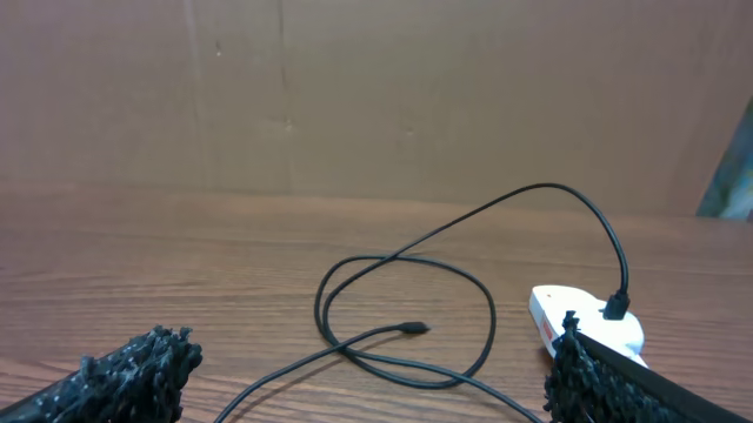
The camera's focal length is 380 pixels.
Query: How big is the gap between the gripper tips and the small black connector @ 618,301? I need it in metres.
Result: Around 0.273 metres, I'd say.
Query: Give the lateral move that would center the gripper on the white adapter @ 618,334. I need it in metres.
Result: About 0.184 metres right.
Query: Going 0.35 metres along the direction the fingers point: short of the white adapter @ 618,334 still? Reply YES or NO.
Result: NO
